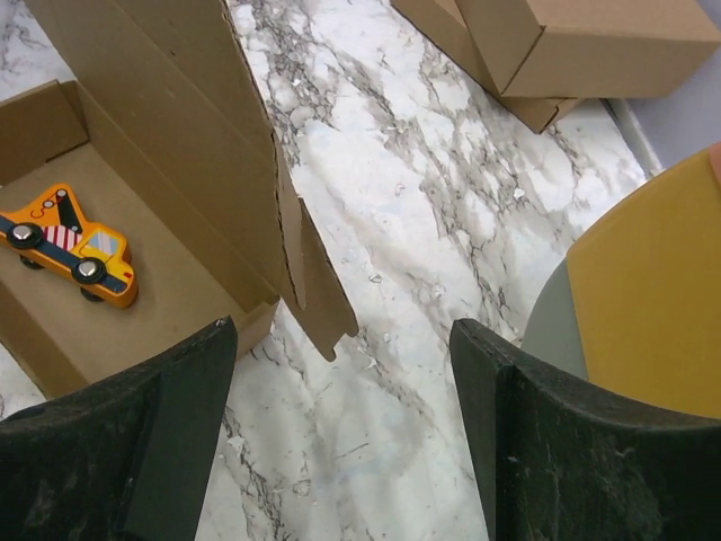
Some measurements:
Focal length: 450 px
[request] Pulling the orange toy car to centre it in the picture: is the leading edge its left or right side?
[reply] right
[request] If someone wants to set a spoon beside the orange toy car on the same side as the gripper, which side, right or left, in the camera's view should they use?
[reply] right
